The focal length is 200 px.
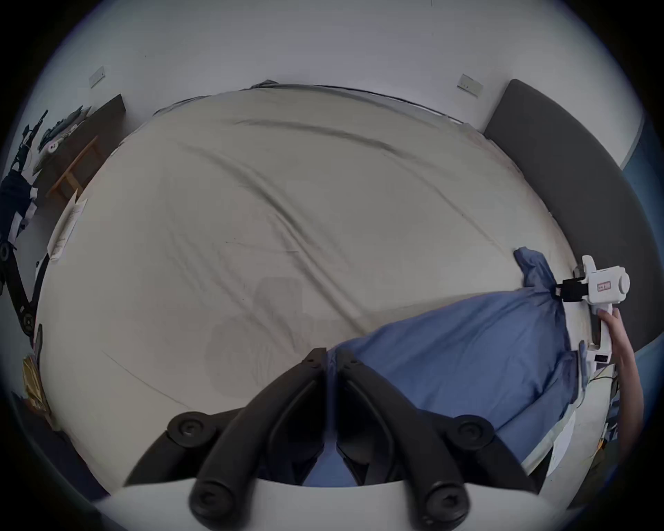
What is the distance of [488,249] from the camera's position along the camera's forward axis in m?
0.308

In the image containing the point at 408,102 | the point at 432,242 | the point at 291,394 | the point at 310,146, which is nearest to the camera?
the point at 291,394

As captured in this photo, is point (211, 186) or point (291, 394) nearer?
point (291, 394)

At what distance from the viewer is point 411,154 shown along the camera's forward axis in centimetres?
41.6

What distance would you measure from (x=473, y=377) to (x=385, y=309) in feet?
0.536

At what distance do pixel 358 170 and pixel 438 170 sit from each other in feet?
0.732

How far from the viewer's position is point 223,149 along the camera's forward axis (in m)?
0.347

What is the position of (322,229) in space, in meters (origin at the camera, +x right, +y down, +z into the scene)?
(-0.014, -0.052, 0.273)

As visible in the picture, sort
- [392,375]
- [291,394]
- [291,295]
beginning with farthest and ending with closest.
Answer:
[291,295] > [392,375] > [291,394]

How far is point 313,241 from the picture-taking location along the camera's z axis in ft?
0.859

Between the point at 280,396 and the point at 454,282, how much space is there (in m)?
0.286

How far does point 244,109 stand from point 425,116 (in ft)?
2.464

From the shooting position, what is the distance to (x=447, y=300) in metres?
0.247

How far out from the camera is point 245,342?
0.193 metres

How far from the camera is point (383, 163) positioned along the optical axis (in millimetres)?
374

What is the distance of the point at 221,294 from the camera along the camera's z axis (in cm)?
21.3

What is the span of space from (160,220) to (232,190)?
0.463ft

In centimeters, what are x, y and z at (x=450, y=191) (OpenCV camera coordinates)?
(26.5, -16.8, 36.9)

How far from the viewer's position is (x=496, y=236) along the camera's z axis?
1.091ft

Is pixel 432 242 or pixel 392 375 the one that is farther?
pixel 432 242

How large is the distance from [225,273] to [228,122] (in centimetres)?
50.4

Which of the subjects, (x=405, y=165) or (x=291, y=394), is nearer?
(x=291, y=394)

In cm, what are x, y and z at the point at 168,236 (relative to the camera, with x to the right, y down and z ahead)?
(-25.8, -4.7, 23.7)
